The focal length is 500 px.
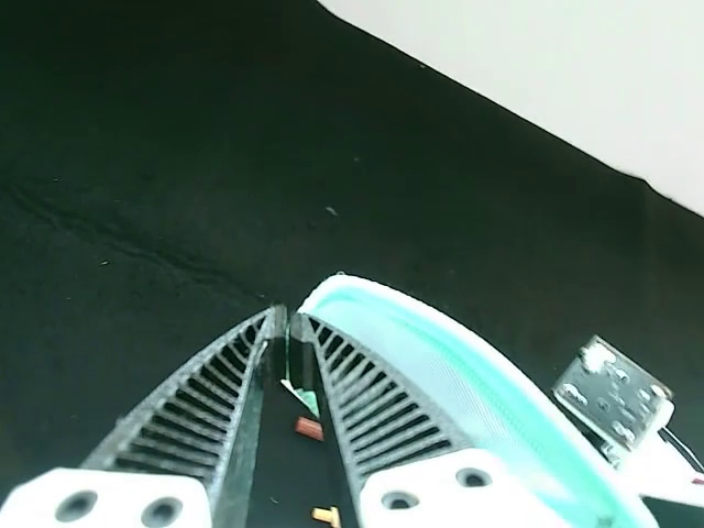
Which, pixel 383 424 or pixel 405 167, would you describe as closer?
pixel 383 424

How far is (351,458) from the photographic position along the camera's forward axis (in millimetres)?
84

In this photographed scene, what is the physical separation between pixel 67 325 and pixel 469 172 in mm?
315

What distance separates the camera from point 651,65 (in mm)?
385

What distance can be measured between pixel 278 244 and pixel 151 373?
0.404 ft

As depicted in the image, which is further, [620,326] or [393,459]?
[620,326]

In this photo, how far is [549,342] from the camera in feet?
1.050

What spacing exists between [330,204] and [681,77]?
281mm

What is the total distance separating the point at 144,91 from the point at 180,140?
7.4 centimetres

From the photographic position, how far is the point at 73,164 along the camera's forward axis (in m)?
0.431

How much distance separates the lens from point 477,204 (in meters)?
0.367

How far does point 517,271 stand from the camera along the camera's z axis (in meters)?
0.342

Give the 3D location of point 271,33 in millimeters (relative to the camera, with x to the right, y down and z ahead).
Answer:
(-64, -210, 471)

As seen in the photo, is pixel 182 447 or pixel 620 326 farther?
pixel 620 326

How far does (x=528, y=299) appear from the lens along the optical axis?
1.093ft

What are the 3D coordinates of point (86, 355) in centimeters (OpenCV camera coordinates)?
(-17.5, 6.8, 34.8)

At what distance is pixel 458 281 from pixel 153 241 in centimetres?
22.9

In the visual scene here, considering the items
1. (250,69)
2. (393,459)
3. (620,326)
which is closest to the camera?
(393,459)

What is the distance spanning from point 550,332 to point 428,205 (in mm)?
122

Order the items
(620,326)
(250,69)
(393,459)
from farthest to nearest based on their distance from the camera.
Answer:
1. (250,69)
2. (620,326)
3. (393,459)

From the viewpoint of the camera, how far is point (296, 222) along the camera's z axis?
14.75 inches

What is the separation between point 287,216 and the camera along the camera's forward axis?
1.242 feet

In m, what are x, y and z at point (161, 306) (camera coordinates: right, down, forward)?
(-0.127, 0.035, 0.356)
